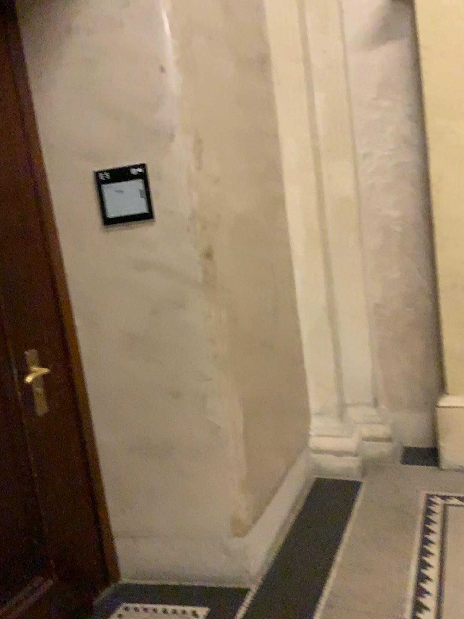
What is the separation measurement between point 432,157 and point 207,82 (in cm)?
125

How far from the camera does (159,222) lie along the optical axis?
1927 mm

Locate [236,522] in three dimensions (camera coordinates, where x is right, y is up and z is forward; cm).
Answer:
(2, -90, 210)

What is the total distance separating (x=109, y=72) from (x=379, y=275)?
188 centimetres

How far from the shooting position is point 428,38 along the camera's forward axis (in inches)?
99.1

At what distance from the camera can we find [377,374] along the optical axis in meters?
3.10

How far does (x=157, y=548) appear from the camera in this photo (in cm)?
217

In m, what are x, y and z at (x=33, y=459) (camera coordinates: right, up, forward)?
(-0.70, -0.56, 1.83)

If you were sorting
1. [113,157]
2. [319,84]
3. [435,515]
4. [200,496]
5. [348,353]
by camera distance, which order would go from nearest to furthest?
[113,157] < [200,496] < [435,515] < [319,84] < [348,353]

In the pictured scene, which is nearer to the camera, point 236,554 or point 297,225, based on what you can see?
point 236,554

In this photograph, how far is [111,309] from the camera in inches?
79.9

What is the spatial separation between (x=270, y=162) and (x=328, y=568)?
6.27ft

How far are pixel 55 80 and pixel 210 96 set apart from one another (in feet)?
1.95

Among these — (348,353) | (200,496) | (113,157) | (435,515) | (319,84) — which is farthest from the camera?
(348,353)

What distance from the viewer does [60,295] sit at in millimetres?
2043

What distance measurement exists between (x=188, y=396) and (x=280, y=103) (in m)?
1.63

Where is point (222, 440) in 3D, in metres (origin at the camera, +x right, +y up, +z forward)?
(-0.03, -0.54, 2.03)

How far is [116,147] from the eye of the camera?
6.28ft

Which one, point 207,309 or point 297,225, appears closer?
point 207,309

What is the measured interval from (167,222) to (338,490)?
1672 mm

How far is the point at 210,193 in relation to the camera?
2.03m

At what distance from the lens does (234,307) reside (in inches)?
85.3

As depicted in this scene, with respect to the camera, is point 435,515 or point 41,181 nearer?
point 41,181
